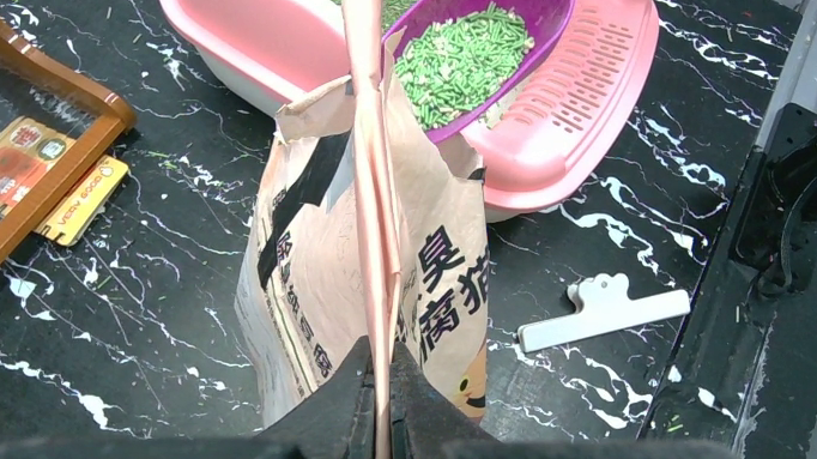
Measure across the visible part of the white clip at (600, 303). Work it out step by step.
Physical size ≈ 4.5 cm
Endpoints: (594, 277), (607, 333)
Apparent size = √((607 − 594)² + (333 − 277)²) = 57 px
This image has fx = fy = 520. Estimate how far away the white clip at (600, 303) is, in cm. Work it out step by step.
Depth = focal length × physical size ÷ apparent size = 520 × 4.5 ÷ 57 = 41.1 cm
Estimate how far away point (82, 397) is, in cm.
35.7
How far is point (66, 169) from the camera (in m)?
0.390
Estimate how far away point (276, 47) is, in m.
0.345
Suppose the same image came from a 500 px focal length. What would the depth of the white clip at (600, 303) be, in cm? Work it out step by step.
Depth = focal length × physical size ÷ apparent size = 500 × 4.5 ÷ 57 = 39.5 cm
